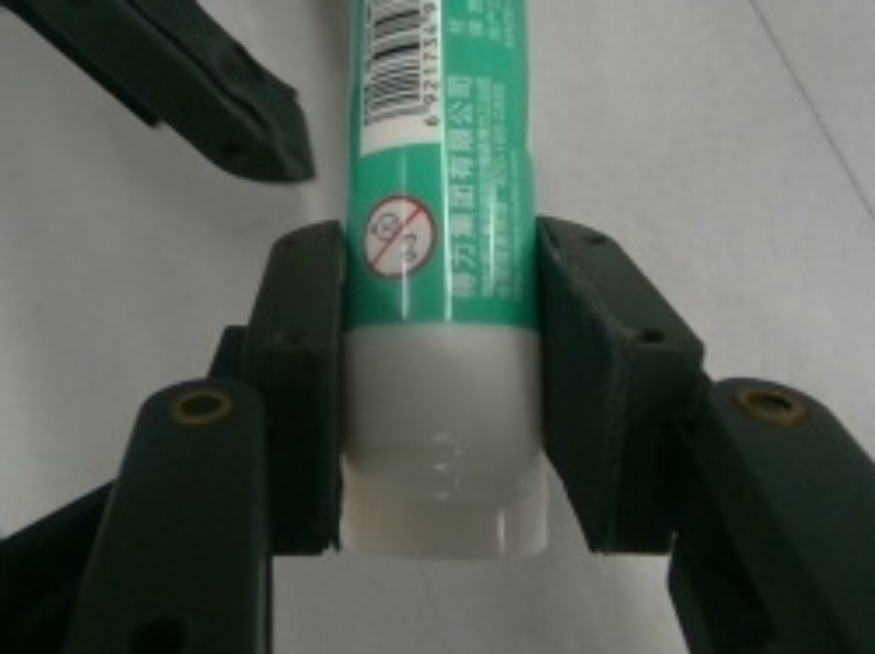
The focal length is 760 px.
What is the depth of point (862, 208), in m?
0.13
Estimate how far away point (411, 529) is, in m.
0.07
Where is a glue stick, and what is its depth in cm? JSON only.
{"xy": [446, 477], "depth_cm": 7.3}
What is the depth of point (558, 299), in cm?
7.9
